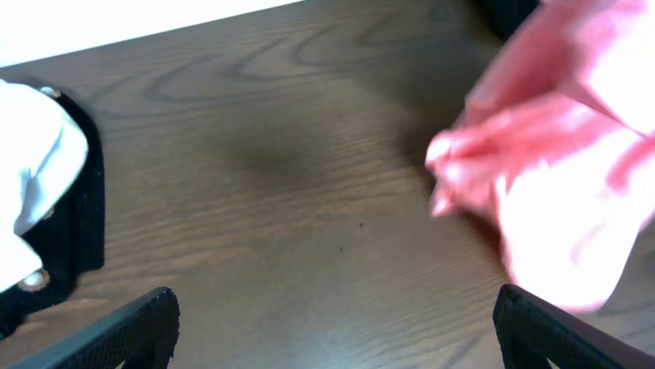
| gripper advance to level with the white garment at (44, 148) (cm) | 25 |
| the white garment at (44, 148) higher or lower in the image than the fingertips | higher |
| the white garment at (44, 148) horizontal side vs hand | left |
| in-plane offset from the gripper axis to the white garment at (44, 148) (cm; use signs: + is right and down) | (-29, 4) |
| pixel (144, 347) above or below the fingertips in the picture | below |
